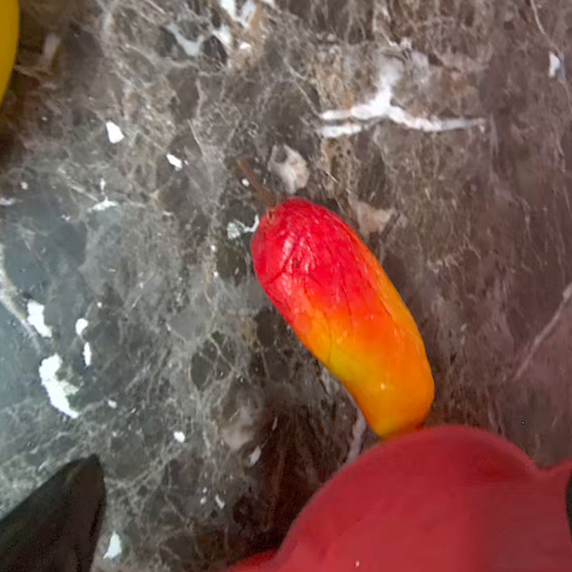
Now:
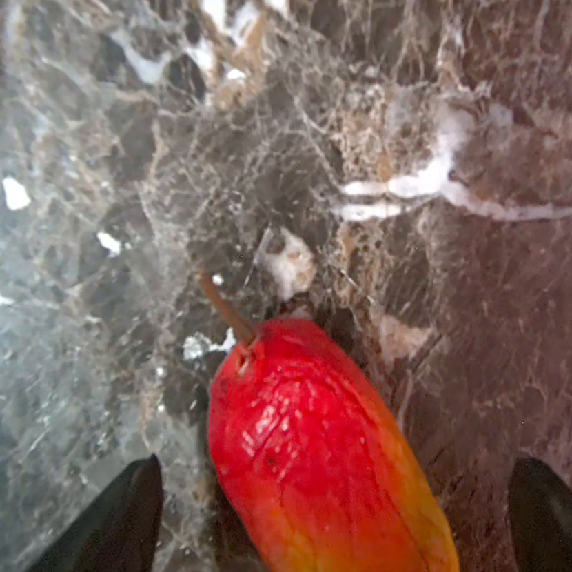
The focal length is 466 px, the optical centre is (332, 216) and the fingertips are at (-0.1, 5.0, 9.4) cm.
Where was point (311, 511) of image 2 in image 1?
[323, 295]
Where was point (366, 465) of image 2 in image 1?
[354, 264]
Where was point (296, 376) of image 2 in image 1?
[305, 214]
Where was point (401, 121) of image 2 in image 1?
[354, 68]
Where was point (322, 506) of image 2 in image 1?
[330, 291]
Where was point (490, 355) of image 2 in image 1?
[435, 227]
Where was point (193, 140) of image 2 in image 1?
[222, 90]
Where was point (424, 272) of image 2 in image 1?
[382, 170]
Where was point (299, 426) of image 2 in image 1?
[310, 242]
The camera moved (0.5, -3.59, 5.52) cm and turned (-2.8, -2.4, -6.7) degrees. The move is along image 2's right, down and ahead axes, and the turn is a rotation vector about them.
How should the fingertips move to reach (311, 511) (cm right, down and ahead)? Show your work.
Same point in image 1: (323, 295)
Lens distortion: small
With the camera's turn undone = (323, 295) rotated by (2.8, 2.4, 6.7) degrees = (335, 271)
Disparity in y = 271 − 511 = -240 px
Pixels from centre = 271 − 216 = 55 px
Depth = (focal length × move down − pixels from centre × move ahead) ÷ disparity = (466 × (-3.59) − 55 × 5.52) ÷ (-240) = (-1672.94 − 303.6) ÷ (-240) = -1976.54 ÷ (-240) = 8.2 cm
Right of the camera ≈ -0.4 cm
Down from the camera ≈ 4.9 cm
From the fingertips = (right, down, depth) − fingertips = (-0.4, 4.9, 8.2) − (-0.1, 5.0, 9.4) = (-0.3, -0.1, -1.2) cm
Between the fingers? yes
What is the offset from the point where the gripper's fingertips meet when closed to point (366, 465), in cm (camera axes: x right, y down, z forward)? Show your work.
Same point in image 1: (354, 264)
Lens distortion: small
With the camera's turn undone = (354, 264) rotated by (2.8, 2.4, 6.7) degrees = (369, 245)
Disparity in y = 245 − 465 = -220 px
Pixels from centre = 245 − 216 = 29 px
Depth = (focal length × move down − pixels from centre × move ahead) ÷ disparity = (466 × (-3.59) − 29 × 5.52) ÷ (-220) = (-1672.94 − 160.08) ÷ (-220) = -1833.02 ÷ (-220) = 8.3 cm
Right of the camera ≈ 0.6 cm
Down from the camera ≈ 4.2 cm
From the fingertips = (right, down, depth) − fingertips = (0.6, 4.2, 8.3) − (-0.1, 5.0, 9.4) = (0.7, -0.8, -1.1) cm
Between the fingers? maybe
